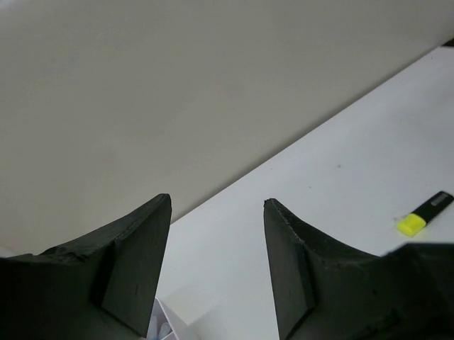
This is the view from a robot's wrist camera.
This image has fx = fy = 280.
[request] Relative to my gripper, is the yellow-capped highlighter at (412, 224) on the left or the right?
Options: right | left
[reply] right
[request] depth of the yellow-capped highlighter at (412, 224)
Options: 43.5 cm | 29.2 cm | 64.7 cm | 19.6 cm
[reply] 43.5 cm
